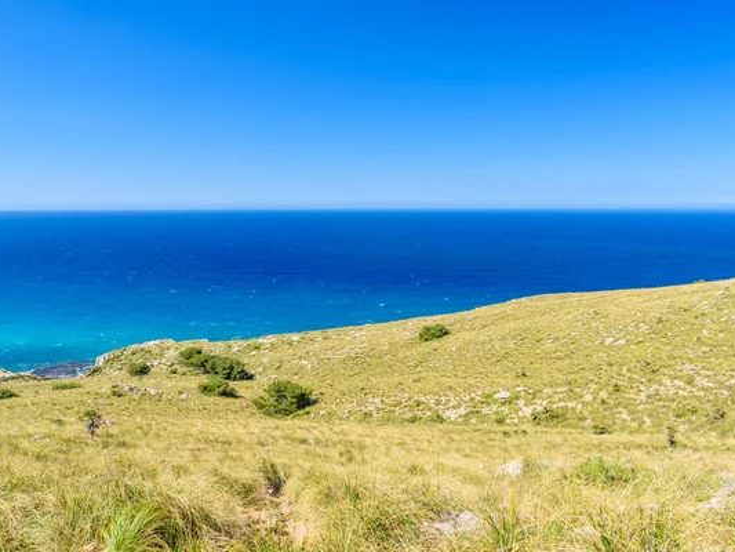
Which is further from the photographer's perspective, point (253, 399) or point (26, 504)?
point (253, 399)

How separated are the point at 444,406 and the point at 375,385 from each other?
271 inches

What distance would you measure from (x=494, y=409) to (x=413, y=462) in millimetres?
14298

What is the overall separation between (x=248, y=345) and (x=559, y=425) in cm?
3956

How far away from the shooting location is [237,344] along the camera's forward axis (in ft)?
169

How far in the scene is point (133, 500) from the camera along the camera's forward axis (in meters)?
5.30

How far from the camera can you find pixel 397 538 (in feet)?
14.7

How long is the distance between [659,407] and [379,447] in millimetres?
14963

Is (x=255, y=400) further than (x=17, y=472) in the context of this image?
Yes

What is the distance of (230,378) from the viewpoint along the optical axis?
38.3 meters

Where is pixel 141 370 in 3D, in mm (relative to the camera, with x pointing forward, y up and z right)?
(41368, -10019, -23620)

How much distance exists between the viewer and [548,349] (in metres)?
30.2

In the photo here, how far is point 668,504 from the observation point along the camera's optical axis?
421cm

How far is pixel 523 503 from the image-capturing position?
4954 millimetres

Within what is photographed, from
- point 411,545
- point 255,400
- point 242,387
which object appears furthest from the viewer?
point 242,387

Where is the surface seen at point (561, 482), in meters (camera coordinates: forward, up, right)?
(6.89, -3.78, 3.56)

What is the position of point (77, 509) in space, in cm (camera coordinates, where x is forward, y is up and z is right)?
(491, -291, -358)

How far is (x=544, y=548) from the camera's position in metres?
3.74

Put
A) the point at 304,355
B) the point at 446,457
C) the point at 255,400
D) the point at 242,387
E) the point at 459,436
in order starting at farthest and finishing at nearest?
the point at 304,355, the point at 242,387, the point at 255,400, the point at 459,436, the point at 446,457

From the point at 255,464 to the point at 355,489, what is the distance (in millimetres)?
4283

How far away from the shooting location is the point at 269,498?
22.7 ft

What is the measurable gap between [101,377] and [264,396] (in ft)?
71.4
